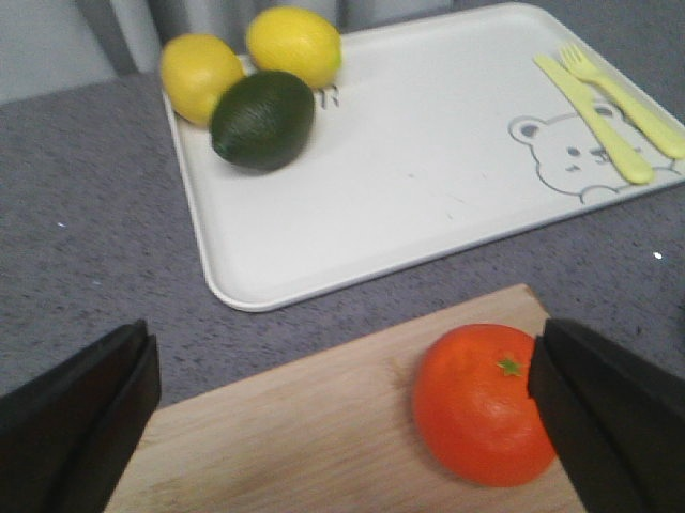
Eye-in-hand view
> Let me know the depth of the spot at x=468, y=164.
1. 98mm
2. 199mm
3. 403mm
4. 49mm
3
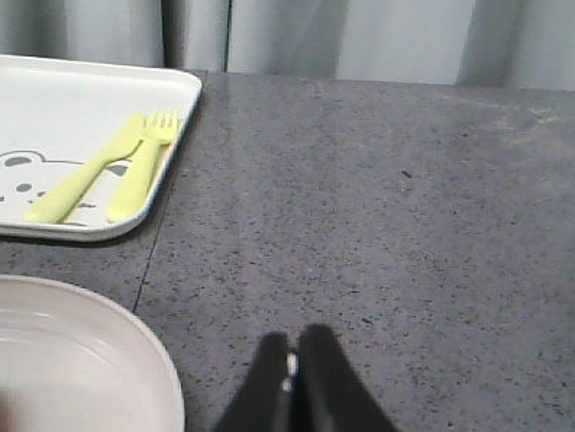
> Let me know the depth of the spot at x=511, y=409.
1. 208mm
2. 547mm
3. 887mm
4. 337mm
4
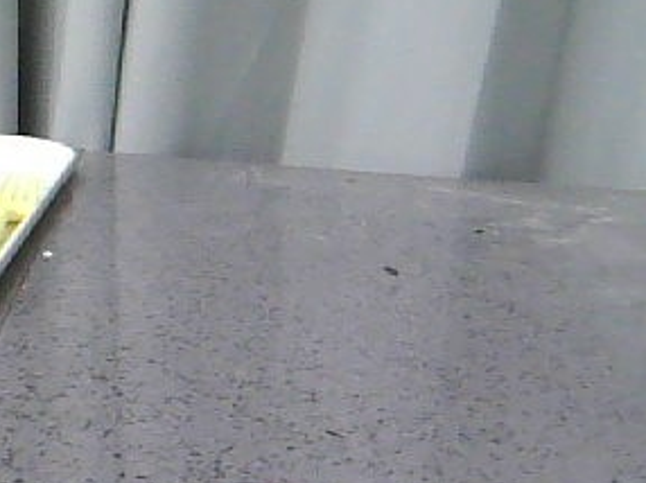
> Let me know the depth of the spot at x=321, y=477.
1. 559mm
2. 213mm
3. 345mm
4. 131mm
3
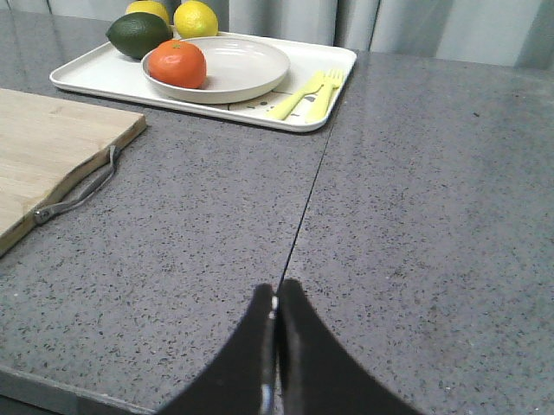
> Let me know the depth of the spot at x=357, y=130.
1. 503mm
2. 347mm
1
